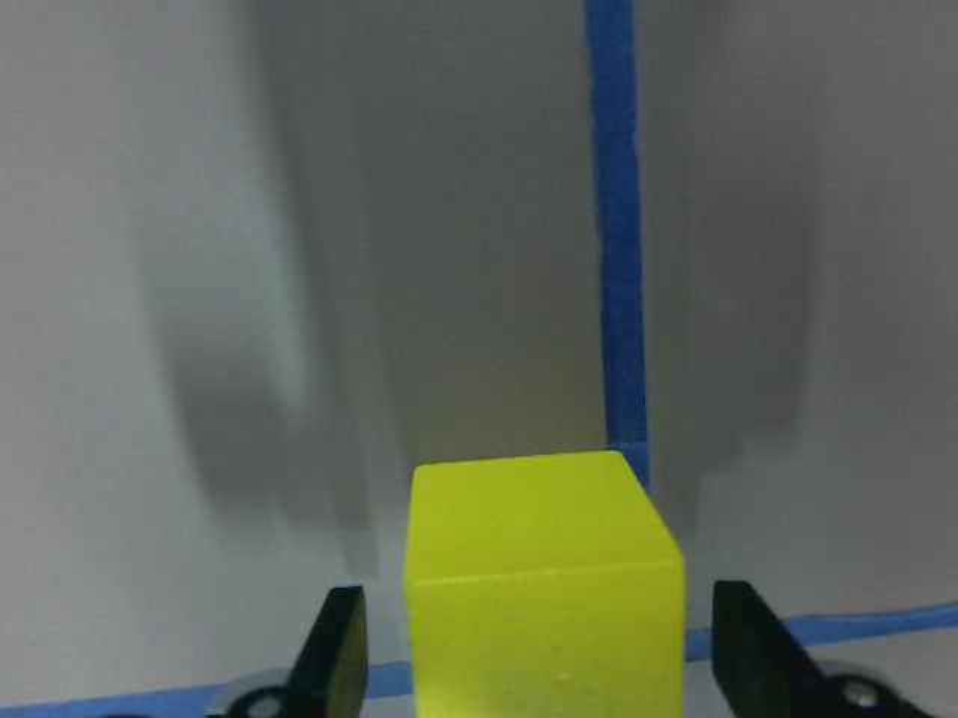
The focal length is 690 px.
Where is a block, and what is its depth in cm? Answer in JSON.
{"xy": [547, 575], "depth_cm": 12.2}
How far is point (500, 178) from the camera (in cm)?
15.0
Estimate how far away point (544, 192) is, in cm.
15.2
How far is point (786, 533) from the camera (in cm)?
17.8
